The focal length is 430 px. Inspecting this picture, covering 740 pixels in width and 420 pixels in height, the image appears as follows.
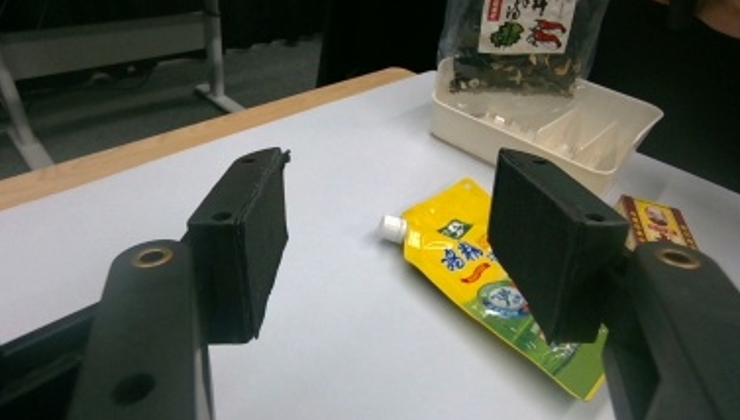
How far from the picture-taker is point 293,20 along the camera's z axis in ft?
8.631

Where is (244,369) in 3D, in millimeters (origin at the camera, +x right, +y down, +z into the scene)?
(-78, 99, 265)

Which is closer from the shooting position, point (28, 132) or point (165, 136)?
point (165, 136)

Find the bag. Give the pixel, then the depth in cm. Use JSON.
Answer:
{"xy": [521, 24], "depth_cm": 46.9}

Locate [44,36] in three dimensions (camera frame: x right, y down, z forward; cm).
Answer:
(-108.9, -58.1, 138.3)

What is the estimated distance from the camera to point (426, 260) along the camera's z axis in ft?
1.150

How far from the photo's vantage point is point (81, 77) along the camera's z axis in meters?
1.865

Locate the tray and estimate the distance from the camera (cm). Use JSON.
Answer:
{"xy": [625, 126], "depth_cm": 50.8}

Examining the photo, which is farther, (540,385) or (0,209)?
(0,209)

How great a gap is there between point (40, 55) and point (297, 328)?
1.639 meters

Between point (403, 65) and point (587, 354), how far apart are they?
1286mm

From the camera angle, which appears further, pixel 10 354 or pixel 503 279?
pixel 503 279

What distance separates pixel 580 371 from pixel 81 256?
36.1 cm

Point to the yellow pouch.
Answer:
(497, 279)

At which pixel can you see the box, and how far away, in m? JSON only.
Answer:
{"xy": [658, 222], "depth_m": 0.428}

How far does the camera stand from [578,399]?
11.23 inches

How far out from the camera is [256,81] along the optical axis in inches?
86.28

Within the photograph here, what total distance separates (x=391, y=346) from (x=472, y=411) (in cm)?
6.4

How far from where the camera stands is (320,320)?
0.994ft

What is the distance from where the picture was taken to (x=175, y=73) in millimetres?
2149

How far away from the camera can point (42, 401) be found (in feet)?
0.202
